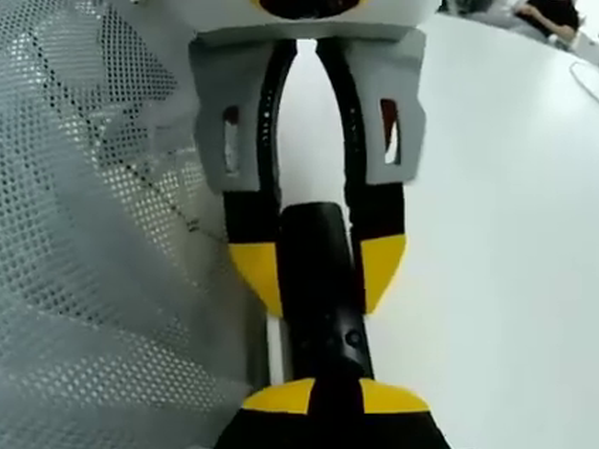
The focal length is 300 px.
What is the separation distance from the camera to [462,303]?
151 millimetres

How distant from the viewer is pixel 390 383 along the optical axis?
5.14 inches

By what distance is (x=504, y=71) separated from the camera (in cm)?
34.7

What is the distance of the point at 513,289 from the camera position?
0.152 m

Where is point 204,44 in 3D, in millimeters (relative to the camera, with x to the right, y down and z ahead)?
(-38, -69, 96)

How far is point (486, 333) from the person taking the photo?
0.454 ft

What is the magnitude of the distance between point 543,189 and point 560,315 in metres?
0.121

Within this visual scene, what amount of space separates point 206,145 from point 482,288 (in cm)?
17.0

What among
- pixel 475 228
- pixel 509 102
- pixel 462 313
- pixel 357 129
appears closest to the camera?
pixel 357 129

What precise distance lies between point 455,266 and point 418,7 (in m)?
0.149

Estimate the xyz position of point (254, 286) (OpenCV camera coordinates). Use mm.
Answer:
(-22, 29, 138)

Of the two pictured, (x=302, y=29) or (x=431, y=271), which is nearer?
(x=302, y=29)

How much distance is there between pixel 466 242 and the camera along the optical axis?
175 millimetres

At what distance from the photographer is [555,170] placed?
8.40 inches

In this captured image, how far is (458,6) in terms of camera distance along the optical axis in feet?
4.598

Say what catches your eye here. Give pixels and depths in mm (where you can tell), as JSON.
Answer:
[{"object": "seated person", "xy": [551, 4]}, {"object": "slim black remote control", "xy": [329, 309], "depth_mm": 141}, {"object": "white mesh basket", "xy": [34, 238]}, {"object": "white table", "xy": [530, 238], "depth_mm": 172}]

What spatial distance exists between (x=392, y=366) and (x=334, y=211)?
9.3 centimetres

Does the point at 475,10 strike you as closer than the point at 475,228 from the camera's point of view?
No
